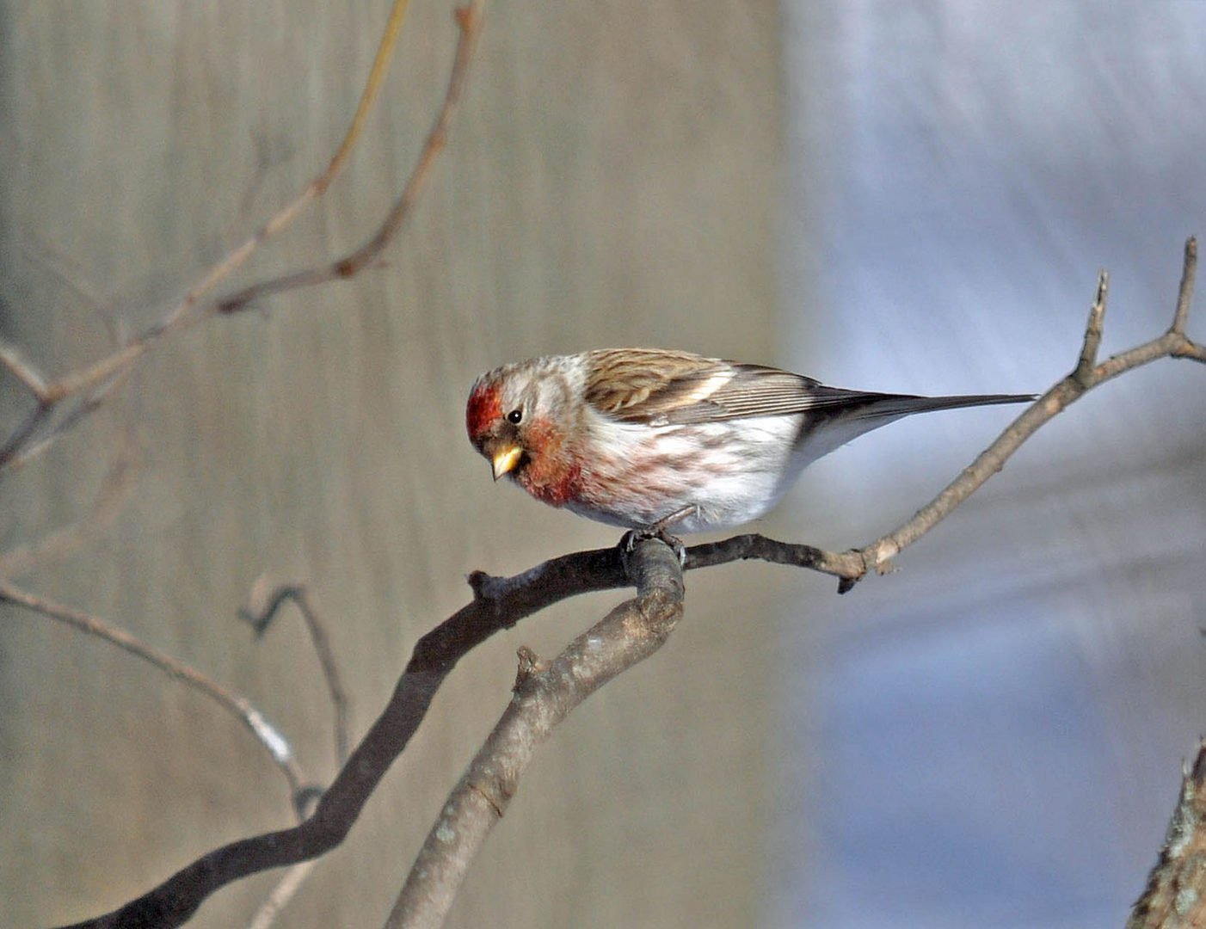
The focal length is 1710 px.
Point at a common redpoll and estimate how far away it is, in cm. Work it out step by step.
Pixel: (668, 431)
Opposite edges: (470, 436), (1030, 397)
Size in pixels = √((1030 - 470)² + (436 - 397)²) = 561 px
True size ≈ 12.3 cm
Distance from the camera = focal length · true size / size in pixels = 1710 · 12.3 / 561 = 37.5 cm
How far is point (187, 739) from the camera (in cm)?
39.7
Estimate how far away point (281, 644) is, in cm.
39.7
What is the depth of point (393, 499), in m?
0.403
